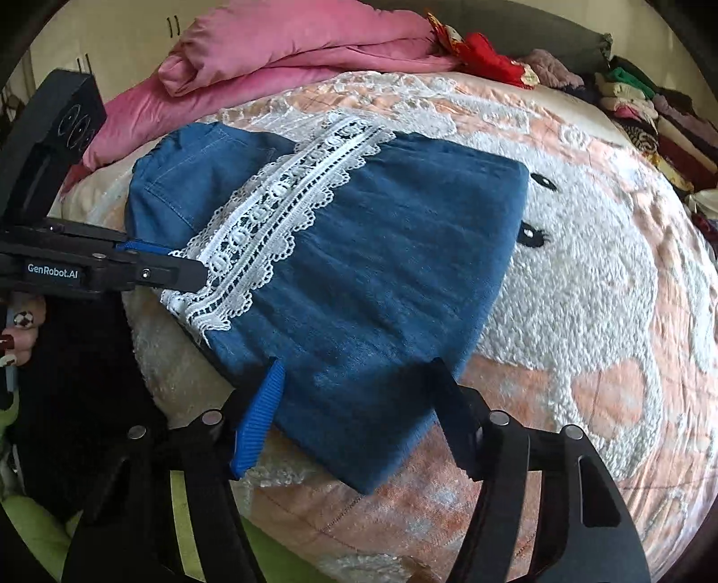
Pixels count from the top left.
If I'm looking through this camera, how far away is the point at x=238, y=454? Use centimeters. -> 6.4
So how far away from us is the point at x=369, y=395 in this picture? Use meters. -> 0.108
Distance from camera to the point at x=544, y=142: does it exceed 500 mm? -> No
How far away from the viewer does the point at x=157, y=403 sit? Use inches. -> 5.9
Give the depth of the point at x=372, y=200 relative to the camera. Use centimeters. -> 15.5
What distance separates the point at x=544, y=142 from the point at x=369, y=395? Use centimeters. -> 38.9
